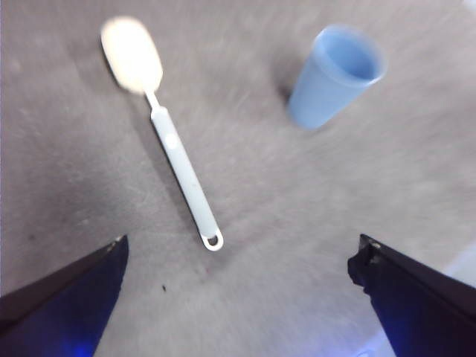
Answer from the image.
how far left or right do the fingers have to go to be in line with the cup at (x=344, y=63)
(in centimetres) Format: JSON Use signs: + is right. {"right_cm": 12.3}
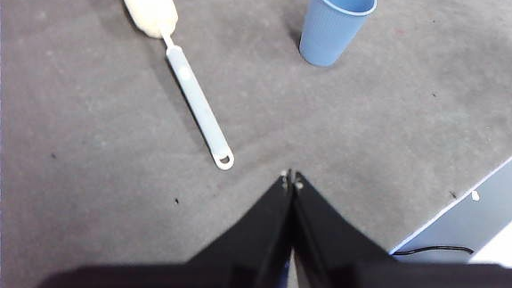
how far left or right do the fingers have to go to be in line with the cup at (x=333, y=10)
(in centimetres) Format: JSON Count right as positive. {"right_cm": 4.9}
